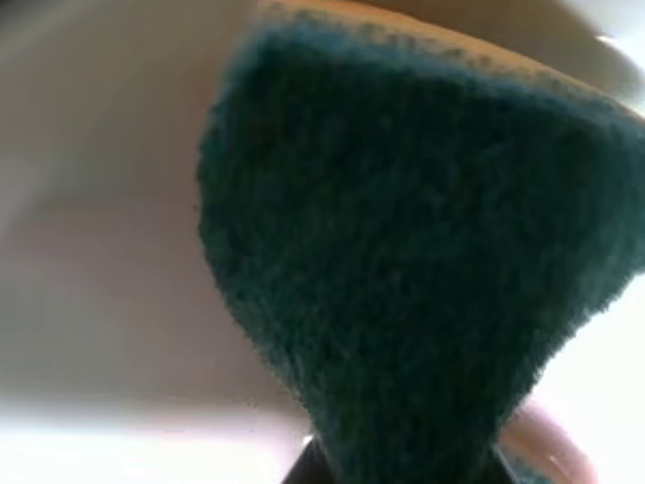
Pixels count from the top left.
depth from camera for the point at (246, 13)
The camera is 9.4 cm from the point at (246, 13).
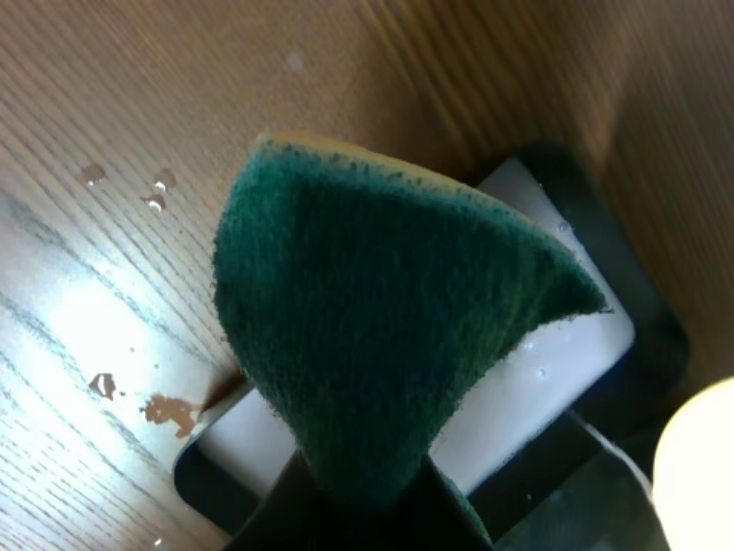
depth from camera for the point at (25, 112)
The camera is 23.2 cm from the point at (25, 112).
